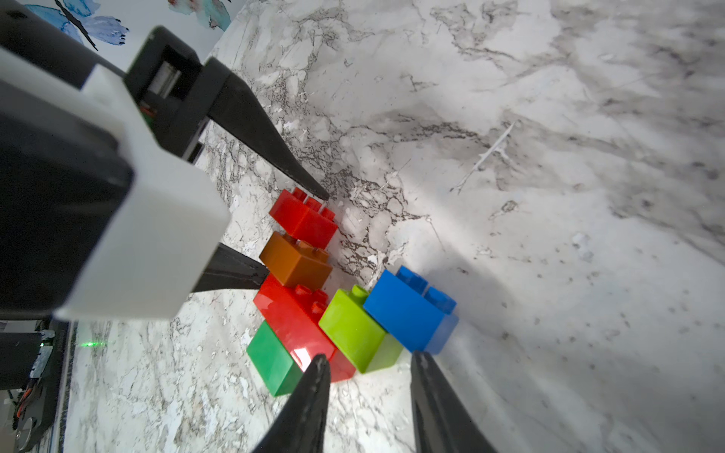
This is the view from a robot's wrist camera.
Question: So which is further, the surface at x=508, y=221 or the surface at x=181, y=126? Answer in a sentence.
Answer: From the camera's viewpoint, the farther of the surface at x=508, y=221 and the surface at x=181, y=126 is the surface at x=508, y=221.

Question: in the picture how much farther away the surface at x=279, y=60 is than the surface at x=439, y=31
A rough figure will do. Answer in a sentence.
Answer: The difference in camera distance, the surface at x=279, y=60 minus the surface at x=439, y=31, is 119mm.

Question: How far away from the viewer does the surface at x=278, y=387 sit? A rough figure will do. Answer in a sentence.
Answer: The camera is separated from the surface at x=278, y=387 by 126mm.

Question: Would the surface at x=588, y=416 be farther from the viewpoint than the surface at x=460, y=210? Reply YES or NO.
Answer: NO

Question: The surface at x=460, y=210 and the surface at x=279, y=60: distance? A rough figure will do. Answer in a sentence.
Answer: The segment joining the surface at x=460, y=210 and the surface at x=279, y=60 has a length of 292mm.

